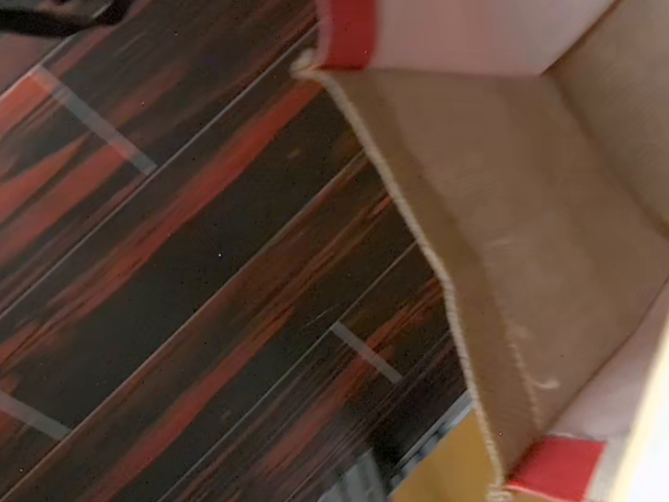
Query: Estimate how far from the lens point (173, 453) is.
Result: Roughly 72.9 centimeters from the viewpoint.
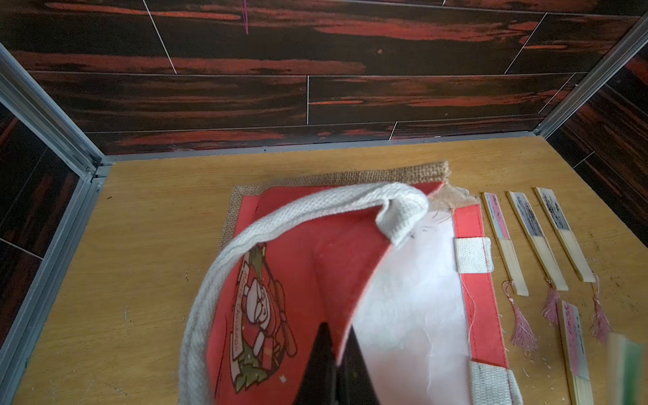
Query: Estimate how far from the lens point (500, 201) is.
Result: Roughly 51.4 centimeters from the viewpoint.
